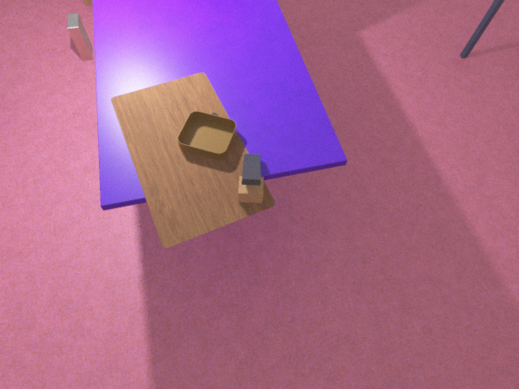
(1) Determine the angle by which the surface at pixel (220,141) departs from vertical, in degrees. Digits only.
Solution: 90
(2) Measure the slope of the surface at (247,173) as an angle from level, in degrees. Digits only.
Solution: 29
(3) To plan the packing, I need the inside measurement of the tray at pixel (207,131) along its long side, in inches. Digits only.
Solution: 6.2
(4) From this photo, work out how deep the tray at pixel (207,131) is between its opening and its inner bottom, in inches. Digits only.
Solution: 1.4
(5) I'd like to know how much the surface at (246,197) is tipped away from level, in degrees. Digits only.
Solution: 89
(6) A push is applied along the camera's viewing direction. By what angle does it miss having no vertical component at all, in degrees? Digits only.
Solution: 60
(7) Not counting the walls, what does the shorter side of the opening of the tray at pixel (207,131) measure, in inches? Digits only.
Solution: 5.5
